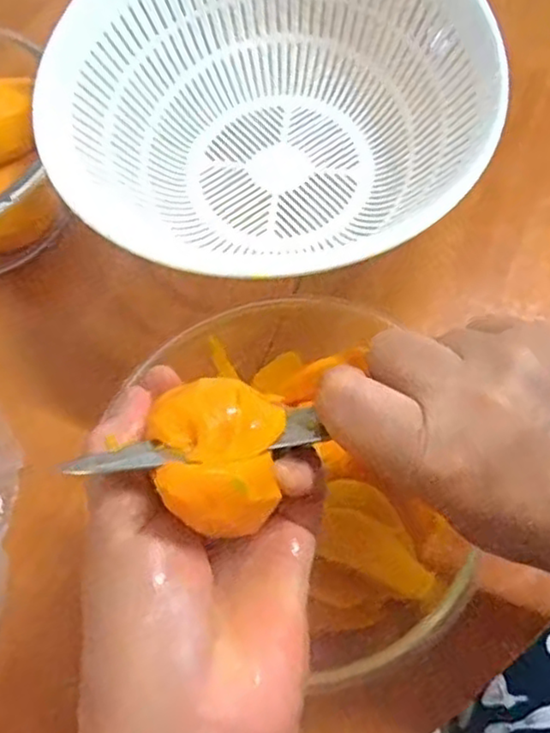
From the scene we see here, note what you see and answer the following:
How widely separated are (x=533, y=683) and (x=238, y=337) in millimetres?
372

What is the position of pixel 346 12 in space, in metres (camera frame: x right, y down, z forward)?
(0.047, -0.234, 0.440)

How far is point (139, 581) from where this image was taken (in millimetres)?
195

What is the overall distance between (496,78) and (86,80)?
23.2cm

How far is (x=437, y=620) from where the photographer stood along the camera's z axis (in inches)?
9.81

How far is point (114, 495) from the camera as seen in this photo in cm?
20.3

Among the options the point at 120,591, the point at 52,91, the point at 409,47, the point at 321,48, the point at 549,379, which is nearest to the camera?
the point at 120,591

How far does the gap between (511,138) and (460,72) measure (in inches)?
3.50

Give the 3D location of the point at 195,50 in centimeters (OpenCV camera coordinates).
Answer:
(-5.3, -21.0, 44.6)

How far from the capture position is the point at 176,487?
188 millimetres

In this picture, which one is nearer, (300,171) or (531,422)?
(531,422)

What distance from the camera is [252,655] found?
7.61 inches

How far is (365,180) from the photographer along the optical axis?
424 millimetres

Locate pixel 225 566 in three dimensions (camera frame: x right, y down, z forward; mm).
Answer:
(-16, 67, 229)

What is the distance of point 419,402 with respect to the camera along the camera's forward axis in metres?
0.216

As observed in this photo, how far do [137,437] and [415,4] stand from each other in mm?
336

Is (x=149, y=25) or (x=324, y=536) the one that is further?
(x=149, y=25)

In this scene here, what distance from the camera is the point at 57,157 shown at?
34.6cm

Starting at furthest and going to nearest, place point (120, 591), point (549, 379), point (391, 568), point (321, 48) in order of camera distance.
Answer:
point (321, 48), point (391, 568), point (549, 379), point (120, 591)

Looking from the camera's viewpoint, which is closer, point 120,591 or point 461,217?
point 120,591

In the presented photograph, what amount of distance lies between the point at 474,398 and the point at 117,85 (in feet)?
1.040

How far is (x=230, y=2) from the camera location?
44.3cm

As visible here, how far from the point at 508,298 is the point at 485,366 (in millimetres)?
195
